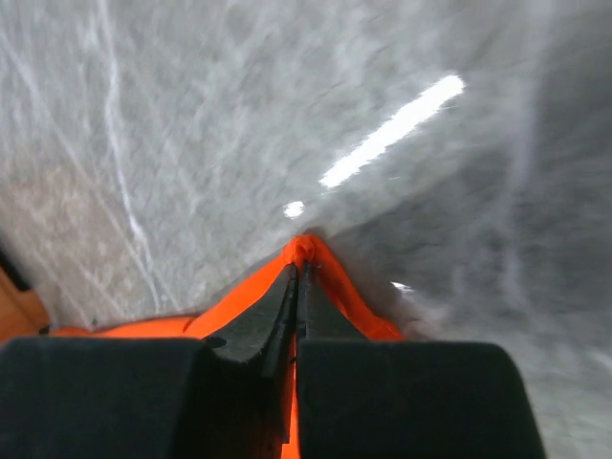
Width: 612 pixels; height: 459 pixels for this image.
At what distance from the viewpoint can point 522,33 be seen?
8.1 centimetres

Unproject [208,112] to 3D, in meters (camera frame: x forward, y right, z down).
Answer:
(0.150, -0.042, -0.046)

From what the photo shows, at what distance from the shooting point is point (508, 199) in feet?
0.320

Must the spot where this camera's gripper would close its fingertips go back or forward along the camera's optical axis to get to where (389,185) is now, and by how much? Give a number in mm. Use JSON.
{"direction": "back", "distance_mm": 32}

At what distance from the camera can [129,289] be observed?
298 mm

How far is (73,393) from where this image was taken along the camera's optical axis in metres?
0.031

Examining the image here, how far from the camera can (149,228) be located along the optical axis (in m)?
0.228

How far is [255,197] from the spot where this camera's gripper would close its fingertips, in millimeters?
37

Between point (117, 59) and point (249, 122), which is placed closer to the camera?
point (249, 122)

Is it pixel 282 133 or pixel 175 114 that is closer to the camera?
pixel 282 133

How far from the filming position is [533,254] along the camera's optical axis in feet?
0.329

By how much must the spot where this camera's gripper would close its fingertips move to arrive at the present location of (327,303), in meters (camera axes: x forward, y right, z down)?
(-0.047, 0.009, 0.002)

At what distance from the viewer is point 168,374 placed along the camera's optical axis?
3.2 centimetres

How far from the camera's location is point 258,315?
0.306ft

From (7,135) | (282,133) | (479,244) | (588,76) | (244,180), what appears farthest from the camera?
(7,135)

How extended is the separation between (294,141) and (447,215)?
5.7 cm

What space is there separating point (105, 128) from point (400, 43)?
0.176m

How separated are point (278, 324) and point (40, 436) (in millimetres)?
62

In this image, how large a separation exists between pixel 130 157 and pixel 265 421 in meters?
0.181

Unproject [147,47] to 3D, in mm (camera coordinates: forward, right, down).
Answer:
(155, -69, -75)

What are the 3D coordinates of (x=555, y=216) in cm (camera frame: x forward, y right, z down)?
(9.3, 6.0, -0.3)

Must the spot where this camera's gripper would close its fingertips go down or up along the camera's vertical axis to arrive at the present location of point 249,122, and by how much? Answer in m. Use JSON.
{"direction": "up", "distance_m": 0.058}

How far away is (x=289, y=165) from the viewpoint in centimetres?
13.8

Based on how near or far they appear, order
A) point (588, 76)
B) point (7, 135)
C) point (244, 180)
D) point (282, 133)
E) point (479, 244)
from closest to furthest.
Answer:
point (588, 76), point (479, 244), point (282, 133), point (244, 180), point (7, 135)

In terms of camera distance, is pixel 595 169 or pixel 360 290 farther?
pixel 360 290

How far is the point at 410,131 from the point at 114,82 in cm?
15.1

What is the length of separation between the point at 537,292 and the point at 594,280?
14 millimetres
